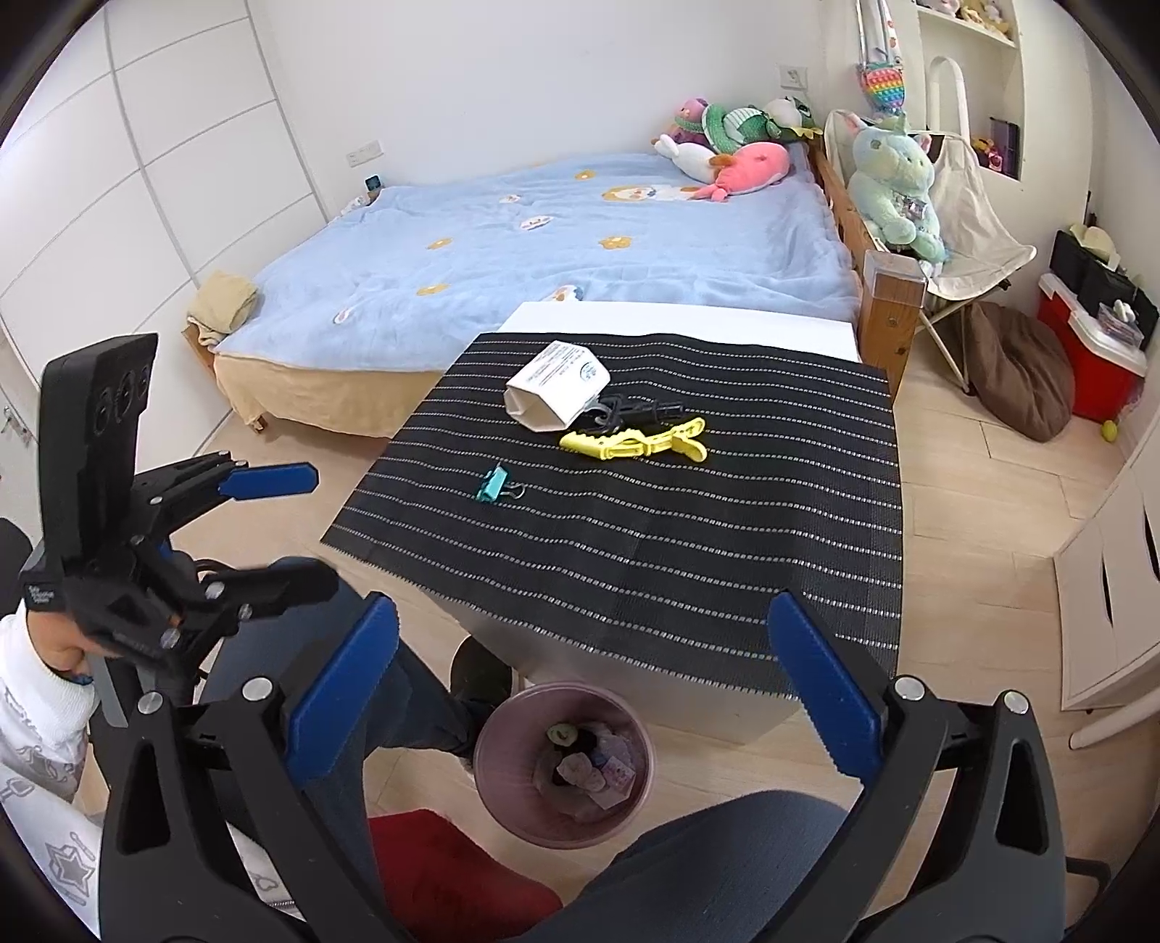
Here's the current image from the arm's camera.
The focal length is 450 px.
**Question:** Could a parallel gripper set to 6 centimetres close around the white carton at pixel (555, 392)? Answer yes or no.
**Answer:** no

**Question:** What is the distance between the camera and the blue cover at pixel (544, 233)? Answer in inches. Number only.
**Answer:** 36.2

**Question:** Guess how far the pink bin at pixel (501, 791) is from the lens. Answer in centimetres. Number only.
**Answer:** 44.5

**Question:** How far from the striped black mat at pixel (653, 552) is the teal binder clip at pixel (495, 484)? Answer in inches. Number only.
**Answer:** 5.1

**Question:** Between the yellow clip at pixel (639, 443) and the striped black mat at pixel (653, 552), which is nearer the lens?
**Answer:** striped black mat

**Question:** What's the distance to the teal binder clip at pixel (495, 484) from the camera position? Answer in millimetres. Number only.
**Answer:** 327

